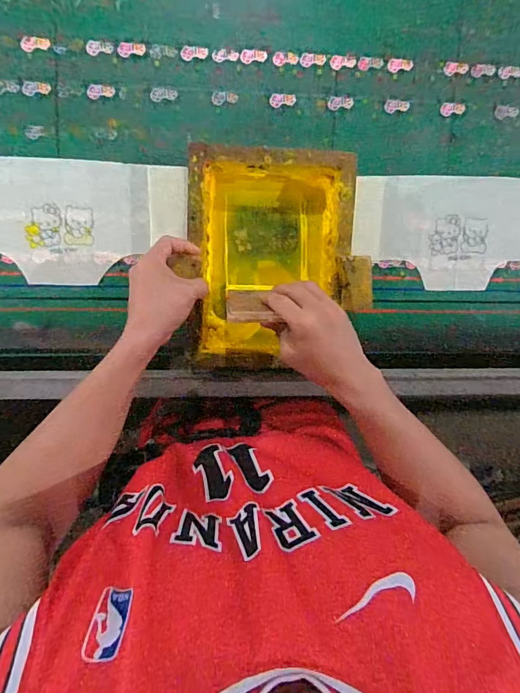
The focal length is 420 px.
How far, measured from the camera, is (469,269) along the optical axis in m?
0.582

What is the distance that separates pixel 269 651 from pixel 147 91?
0.587 m

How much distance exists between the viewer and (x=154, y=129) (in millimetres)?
535

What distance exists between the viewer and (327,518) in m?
0.334

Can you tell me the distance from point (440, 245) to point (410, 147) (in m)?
0.138

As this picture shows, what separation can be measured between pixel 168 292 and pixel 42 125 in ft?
0.939

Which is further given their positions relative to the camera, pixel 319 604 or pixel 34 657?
pixel 319 604

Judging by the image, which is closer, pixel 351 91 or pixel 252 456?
pixel 252 456

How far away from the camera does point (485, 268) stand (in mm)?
583

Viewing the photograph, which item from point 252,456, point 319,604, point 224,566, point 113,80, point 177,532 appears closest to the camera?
point 319,604

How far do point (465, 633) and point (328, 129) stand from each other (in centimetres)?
54.8

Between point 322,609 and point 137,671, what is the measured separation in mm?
108

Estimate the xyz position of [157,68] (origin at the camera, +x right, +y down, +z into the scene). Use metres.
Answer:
(-0.127, -0.346, 0.520)

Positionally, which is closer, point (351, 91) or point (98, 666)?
point (98, 666)

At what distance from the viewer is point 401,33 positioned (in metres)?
0.542

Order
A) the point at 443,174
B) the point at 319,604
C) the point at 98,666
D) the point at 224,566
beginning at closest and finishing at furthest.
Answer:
1. the point at 98,666
2. the point at 319,604
3. the point at 224,566
4. the point at 443,174

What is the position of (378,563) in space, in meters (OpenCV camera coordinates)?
(0.080, 0.146, 0.280)

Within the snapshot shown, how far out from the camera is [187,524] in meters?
0.327

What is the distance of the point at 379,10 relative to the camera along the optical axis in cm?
54.2

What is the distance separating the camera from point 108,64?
516mm

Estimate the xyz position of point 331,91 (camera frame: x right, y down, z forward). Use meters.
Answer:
(0.094, -0.332, 0.543)

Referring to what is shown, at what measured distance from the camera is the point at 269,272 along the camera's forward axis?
1.850 feet

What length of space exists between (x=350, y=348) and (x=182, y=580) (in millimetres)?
273
